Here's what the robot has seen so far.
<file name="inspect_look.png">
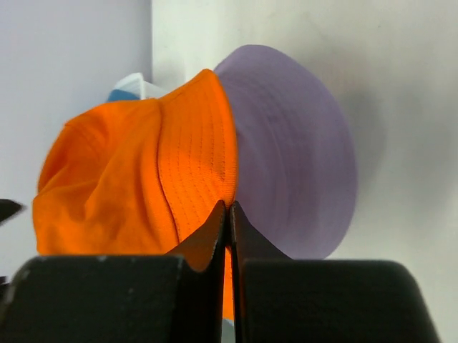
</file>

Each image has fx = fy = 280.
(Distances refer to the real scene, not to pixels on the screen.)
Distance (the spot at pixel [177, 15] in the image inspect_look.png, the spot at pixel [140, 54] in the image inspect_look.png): 9.0 inches
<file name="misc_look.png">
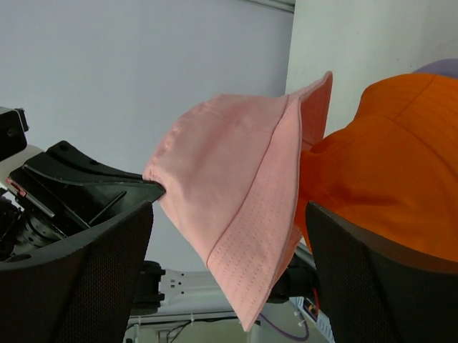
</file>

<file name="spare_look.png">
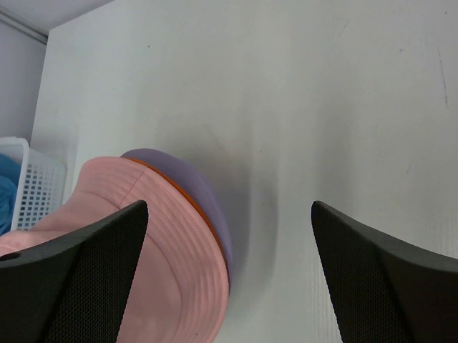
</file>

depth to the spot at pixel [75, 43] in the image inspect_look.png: 29.2 inches
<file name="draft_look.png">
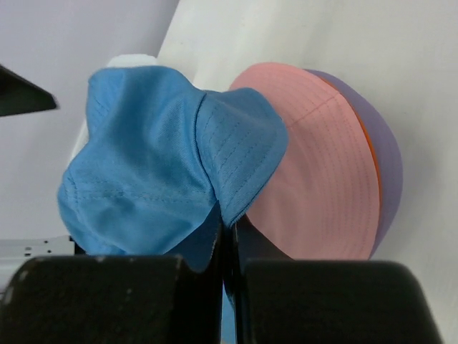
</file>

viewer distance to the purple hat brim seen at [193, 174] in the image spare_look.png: 11.9 inches
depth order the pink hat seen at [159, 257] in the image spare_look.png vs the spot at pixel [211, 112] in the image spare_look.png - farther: the spot at pixel [211, 112] in the image spare_look.png
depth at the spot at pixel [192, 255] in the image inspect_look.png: 3.0 inches
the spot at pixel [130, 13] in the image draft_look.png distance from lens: 30.0 inches
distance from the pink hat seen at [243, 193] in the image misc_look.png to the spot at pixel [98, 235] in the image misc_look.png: 5.4 inches
